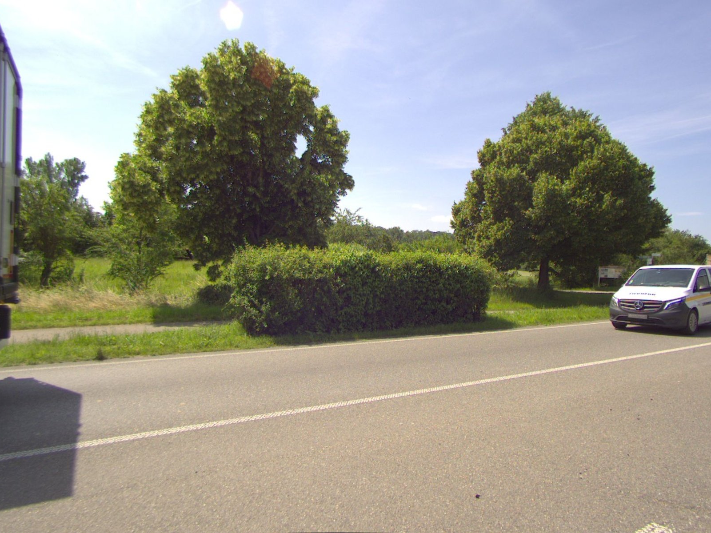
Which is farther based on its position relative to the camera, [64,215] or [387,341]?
[387,341]

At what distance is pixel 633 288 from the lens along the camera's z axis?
42.6 ft

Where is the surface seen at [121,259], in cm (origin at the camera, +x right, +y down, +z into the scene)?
(-1019, -31, 1868)

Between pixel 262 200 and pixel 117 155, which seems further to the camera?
pixel 262 200

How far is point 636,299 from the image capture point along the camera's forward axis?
12686 mm

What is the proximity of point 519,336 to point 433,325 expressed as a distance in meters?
2.38

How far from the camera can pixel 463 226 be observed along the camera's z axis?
27224mm

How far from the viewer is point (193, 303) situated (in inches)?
533

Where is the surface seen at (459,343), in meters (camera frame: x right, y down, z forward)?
(2.06, 1.48, 8.80)

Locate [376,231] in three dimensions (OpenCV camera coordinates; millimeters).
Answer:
(1406, -2331, 30010)

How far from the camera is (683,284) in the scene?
40.9 feet

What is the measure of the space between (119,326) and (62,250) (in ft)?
23.2

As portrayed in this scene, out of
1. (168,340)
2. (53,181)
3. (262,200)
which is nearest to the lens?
(53,181)

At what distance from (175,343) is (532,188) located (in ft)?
63.3

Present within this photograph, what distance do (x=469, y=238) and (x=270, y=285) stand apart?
61.3 feet

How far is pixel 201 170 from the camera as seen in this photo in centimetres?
1336

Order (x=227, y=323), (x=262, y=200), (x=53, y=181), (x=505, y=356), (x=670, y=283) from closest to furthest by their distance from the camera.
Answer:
(x=53, y=181)
(x=505, y=356)
(x=227, y=323)
(x=670, y=283)
(x=262, y=200)

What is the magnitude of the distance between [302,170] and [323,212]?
1585mm

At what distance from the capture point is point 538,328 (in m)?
11.8

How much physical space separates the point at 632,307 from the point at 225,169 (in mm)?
13162

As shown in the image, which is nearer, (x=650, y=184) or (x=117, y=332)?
(x=117, y=332)

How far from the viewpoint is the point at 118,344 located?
24.5 feet

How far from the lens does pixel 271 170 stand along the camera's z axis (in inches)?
616
